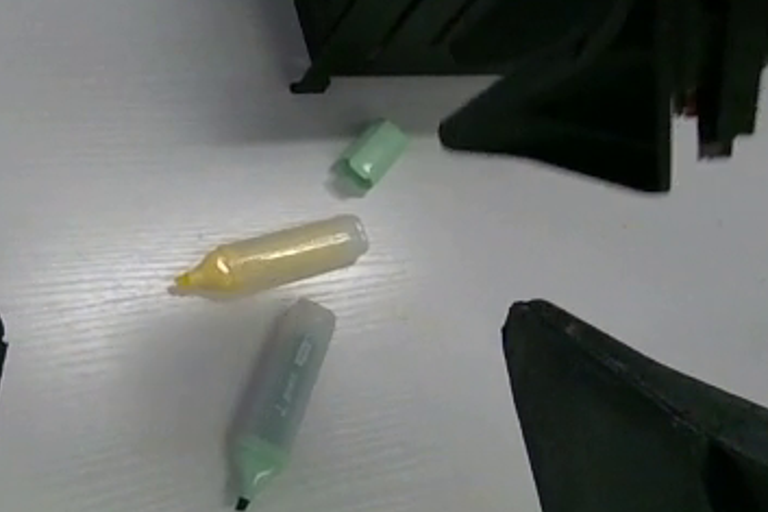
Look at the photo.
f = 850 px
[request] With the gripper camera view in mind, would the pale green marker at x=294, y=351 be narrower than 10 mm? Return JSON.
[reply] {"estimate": false}
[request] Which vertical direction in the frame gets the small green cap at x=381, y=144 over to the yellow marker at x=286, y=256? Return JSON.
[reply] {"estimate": "down"}
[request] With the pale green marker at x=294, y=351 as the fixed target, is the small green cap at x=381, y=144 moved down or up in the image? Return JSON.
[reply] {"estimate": "down"}
